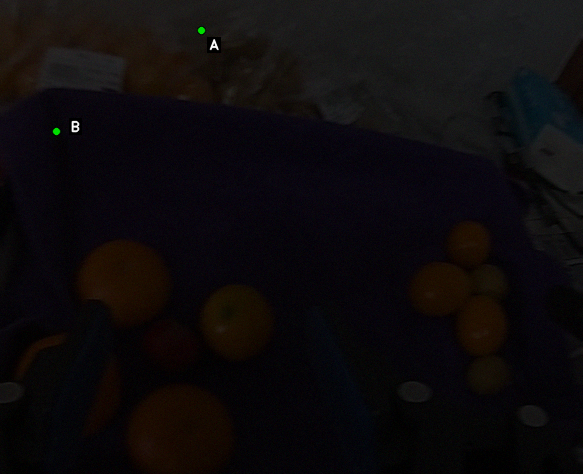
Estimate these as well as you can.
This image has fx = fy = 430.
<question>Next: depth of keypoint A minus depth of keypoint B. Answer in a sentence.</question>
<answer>Depth-wise, keypoint A exceeds keypoint B by 0.073m.</answer>
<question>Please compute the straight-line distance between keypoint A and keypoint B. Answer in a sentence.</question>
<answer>Taking depth into account, keypoint A and keypoint B are 0.135m apart.</answer>
